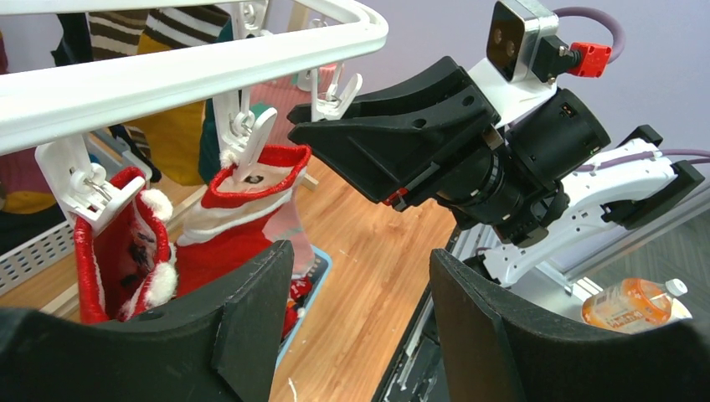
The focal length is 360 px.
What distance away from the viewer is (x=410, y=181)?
0.253m

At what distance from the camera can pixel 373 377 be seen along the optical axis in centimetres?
58.5

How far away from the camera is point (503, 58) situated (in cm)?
23.6

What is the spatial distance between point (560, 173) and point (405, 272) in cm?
48.4

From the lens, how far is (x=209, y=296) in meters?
0.087

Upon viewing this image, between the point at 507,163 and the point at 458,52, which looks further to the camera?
the point at 458,52

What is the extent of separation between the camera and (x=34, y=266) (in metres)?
0.480

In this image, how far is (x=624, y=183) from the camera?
15.41 inches

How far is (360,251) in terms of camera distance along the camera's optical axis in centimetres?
72.6

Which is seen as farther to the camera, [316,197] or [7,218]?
[316,197]

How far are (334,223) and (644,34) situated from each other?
2.072 feet

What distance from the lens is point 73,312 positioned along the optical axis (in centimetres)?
47.3

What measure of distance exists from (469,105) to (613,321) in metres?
0.833

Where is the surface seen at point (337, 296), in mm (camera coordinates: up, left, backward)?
(-165, 42, -646)

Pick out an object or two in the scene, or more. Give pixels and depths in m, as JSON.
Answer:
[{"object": "orange bottle", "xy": [628, 304], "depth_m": 0.772}, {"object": "red socks", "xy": [252, 193], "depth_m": 0.201}]

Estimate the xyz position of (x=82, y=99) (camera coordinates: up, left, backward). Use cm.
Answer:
(3.1, 8.3, -10.6)

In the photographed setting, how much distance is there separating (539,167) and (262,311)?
0.251 m

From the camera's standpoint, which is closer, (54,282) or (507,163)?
(507,163)
